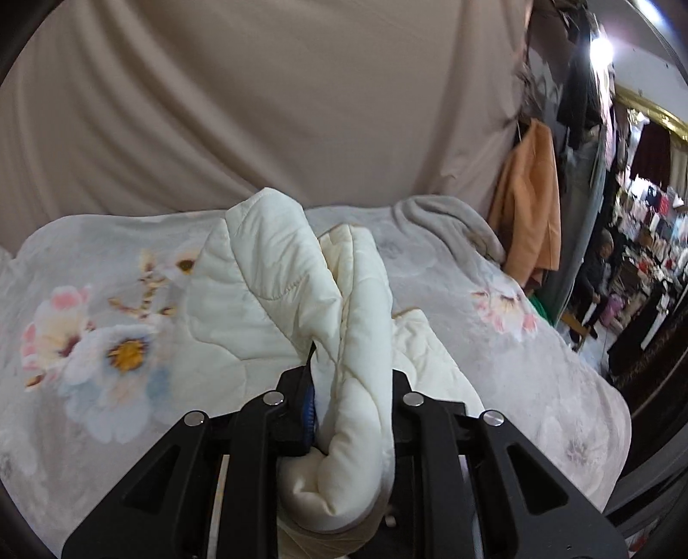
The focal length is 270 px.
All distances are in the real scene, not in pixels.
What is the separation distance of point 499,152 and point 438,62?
32.7 cm

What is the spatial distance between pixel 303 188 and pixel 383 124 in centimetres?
22.5

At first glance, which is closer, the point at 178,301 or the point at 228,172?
the point at 178,301

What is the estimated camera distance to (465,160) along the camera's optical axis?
590 millimetres

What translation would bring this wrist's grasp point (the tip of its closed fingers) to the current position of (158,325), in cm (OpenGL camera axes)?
(-24.9, -2.7, -15.8)

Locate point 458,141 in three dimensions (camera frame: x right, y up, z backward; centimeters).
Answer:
(28.8, 34.8, -55.1)

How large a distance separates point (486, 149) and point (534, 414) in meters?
0.650

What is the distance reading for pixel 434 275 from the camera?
1.715ft

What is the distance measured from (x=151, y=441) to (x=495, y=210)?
0.900 m

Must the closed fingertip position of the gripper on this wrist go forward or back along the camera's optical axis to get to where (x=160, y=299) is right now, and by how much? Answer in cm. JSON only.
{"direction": "forward", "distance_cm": 18.4}

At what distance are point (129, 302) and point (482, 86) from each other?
2.825 ft

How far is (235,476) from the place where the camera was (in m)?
0.045

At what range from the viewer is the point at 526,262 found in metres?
0.613

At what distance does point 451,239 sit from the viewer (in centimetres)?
59.8

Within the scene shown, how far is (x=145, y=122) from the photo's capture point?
0.277 metres

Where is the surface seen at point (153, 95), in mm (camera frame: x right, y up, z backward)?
(-298, 288, -252)

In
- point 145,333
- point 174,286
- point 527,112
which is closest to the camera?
point 145,333

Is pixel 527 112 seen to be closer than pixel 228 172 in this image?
No

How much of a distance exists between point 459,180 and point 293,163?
420 mm

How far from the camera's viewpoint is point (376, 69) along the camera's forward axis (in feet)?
1.289

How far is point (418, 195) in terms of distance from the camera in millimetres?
672

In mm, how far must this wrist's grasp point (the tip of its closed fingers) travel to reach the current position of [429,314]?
333

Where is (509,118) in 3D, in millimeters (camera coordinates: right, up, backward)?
(488, 474, -552)

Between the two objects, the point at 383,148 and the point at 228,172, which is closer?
the point at 228,172

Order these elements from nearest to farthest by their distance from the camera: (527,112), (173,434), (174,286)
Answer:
(173,434) → (174,286) → (527,112)

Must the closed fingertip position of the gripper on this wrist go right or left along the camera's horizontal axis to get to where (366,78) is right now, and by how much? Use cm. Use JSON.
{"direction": "right", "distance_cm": 4.3}

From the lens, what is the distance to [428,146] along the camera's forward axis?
1.891ft
